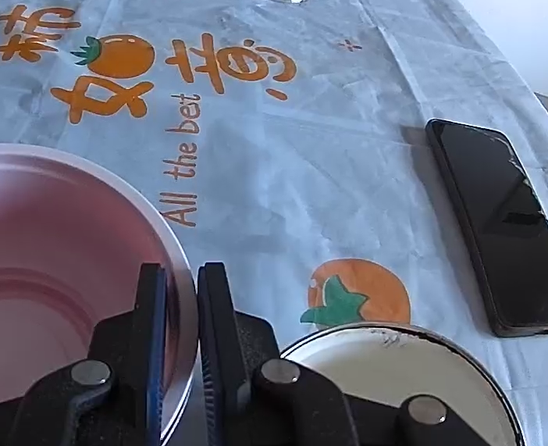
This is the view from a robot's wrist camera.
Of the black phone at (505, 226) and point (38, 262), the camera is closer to point (38, 262).
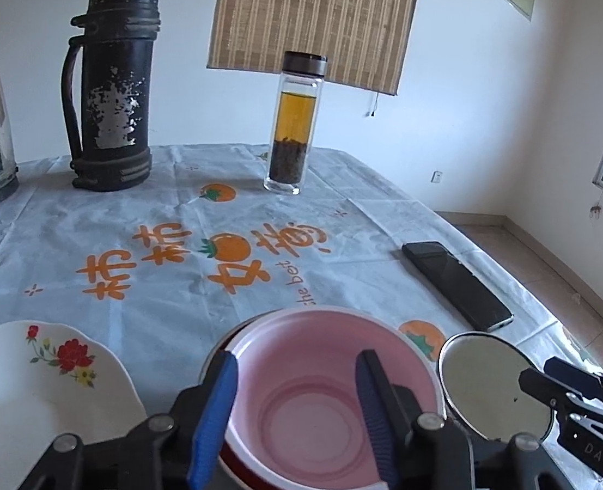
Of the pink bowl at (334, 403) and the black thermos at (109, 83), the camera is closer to the pink bowl.
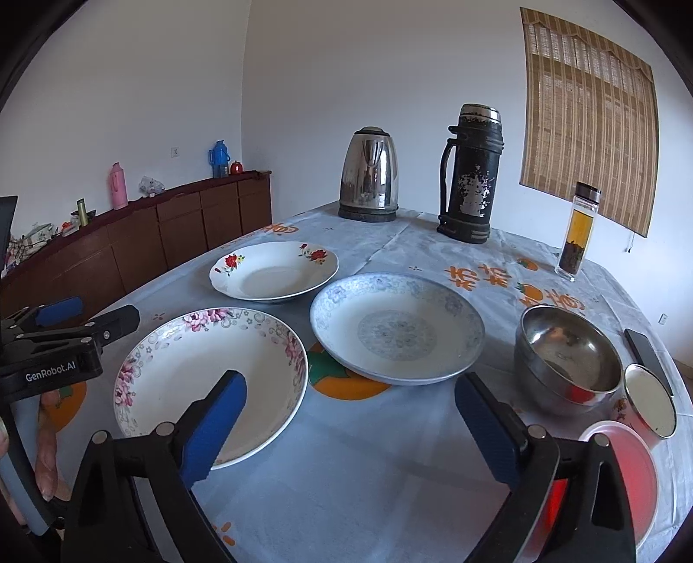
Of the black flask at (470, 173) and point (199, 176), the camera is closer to the black flask at (470, 173).
